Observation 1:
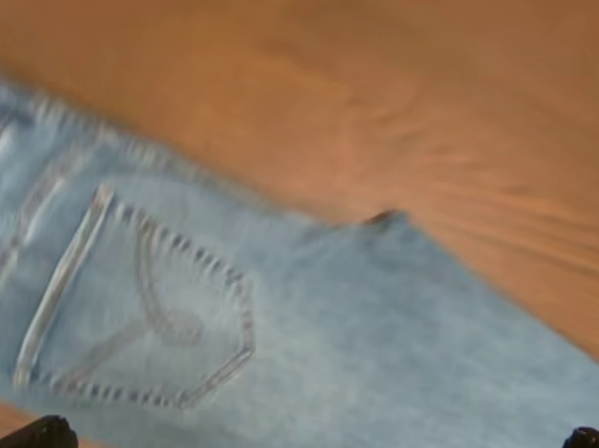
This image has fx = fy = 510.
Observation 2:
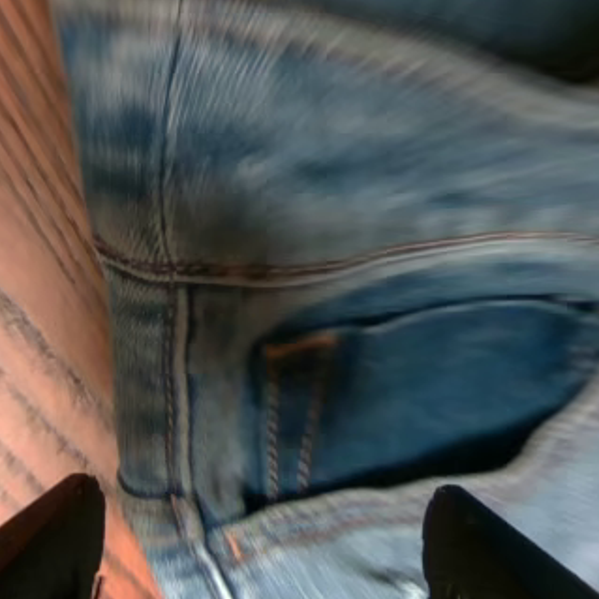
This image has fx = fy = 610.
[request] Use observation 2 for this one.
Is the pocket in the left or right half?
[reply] right
